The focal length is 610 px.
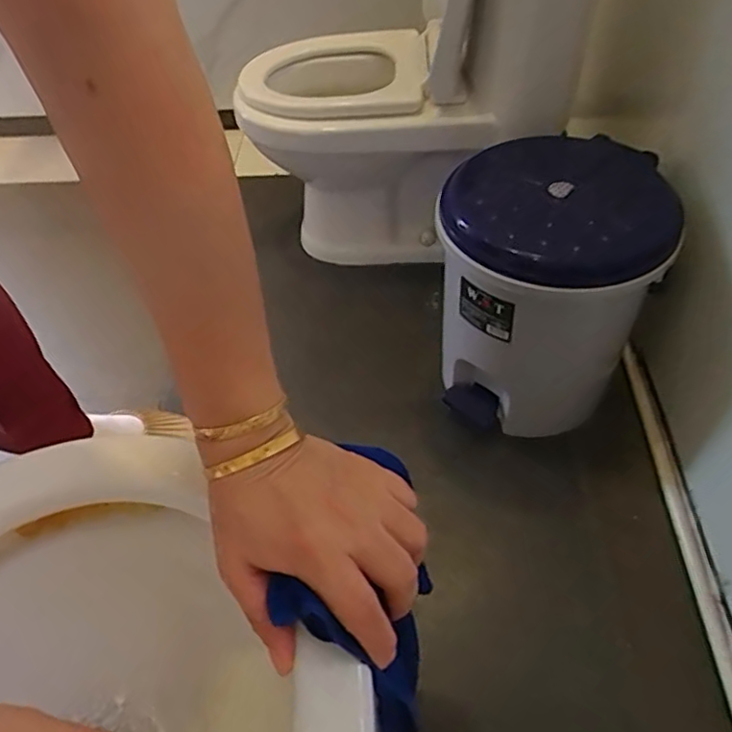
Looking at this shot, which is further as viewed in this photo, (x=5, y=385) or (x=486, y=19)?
(x=486, y=19)

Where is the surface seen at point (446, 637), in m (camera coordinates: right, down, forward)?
(0.089, 0.300, 0.678)

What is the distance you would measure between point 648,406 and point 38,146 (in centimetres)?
130.8

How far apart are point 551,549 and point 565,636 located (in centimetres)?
10.1

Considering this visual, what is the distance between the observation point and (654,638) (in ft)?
2.254

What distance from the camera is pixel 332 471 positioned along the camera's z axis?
343mm

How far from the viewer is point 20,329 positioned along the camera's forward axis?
0.683 meters

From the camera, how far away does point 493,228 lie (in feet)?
2.167

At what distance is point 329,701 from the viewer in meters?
0.302

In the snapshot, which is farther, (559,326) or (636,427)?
(636,427)

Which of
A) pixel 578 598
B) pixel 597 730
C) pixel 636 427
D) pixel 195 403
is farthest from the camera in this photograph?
pixel 636 427

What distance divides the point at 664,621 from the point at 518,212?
48.9cm

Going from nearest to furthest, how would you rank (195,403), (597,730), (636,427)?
(195,403), (597,730), (636,427)

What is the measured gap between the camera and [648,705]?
64.4 centimetres

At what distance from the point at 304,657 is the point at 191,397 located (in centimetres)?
14.6

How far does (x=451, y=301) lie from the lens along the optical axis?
755 millimetres

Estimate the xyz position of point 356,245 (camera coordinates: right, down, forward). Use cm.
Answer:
(-1.6, -21.1, 107.0)

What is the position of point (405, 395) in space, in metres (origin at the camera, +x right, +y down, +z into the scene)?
(0.060, 0.044, 0.925)

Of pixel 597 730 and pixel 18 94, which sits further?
pixel 18 94

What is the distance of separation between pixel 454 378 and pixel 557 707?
40.7 cm

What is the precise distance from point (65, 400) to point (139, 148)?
646mm

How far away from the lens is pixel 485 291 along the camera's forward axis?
677mm

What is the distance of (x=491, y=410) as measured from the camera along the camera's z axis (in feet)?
2.794
